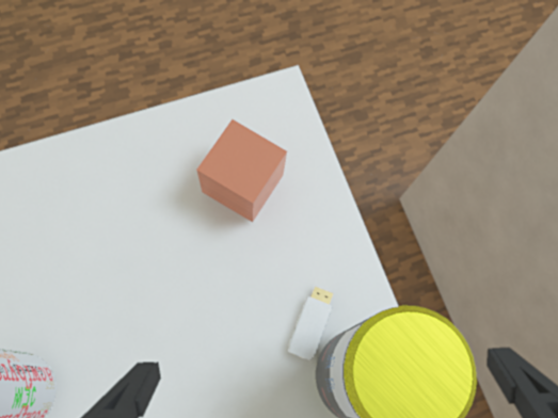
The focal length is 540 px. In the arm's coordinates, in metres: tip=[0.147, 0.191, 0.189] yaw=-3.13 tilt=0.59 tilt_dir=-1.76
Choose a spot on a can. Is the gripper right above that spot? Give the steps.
Can: at (399, 375)
Spot straight below the gripper: (277, 374)
Error right in the image ≈ 0.052 m
Error up in the image ≈ -0.005 m
Image right, in the arm's axes = (cos(yaw), sin(yaw)) = (cos(-3.13), sin(-3.13)) = (-1.000, -0.012)
Image up, in the arm's axes = (-sin(yaw), cos(yaw)) = (0.012, -1.000)
Move = error right × image right + error up × image up = 0.052 × (-1.000, -0.012) + (-0.005) × (0.012, -1.000) = (-0.052, 0.004) m
Target = tip + move = (0.147, 0.191) + (-0.052, 0.004) = (0.095, 0.195) m
Distance to move = √((-0.052)² + 0.004²) = 0.052 m
Lined up (within 0.02 m)? 0.052 ≥ 0.02, so no
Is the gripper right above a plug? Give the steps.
Plug: at (311, 324)
Spot straight below the gripper: (277, 374)
Error right in the image ≈ 0.023 m
Error up in the image ≈ 0.033 m
Image right, in the arm's axes = (cos(yaw), sin(yaw)) = (cos(-3.13), sin(-3.13)) = (-1.000, -0.012)
Image up, in the arm's axes = (-sin(yaw), cos(yaw)) = (0.012, -1.000)
Move = error right × image right + error up × image up = 0.023 × (-1.000, -0.012) + 0.033 × (0.012, -1.000) = (-0.023, -0.033) m
Target = tip + move = (0.147, 0.191) + (-0.023, -0.033) = (0.124, 0.158) m
Distance to move = √((-0.023)² + (-0.033)²) = 0.040 m
Lined up (within 0.02 m)? 0.040 ≥ 0.02, so no
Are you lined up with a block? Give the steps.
Block: at (241, 170)
Spot straight below the gripper: (277, 374)
Error right in the image ≈ -0.022 m
Error up in the image ≈ 0.133 m
Image right, in the arm's axes = (cos(yaw), sin(yaw)) = (cos(-3.13), sin(-3.13)) = (-1.000, -0.012)
Image up, in the arm's axes = (-sin(yaw), cos(yaw)) = (0.012, -1.000)
Move = error right × image right + error up × image up = -0.022 × (-1.000, -0.012) + 0.133 × (0.012, -1.000) = (0.024, -0.133) m
Target = tip + move = (0.147, 0.191) + (0.024, -0.133) = (0.171, 0.058) m
Distance to move = √(0.024² + (-0.133)²) = 0.135 m
Lined up (within 0.02 m)? 0.135 ≥ 0.02, so no
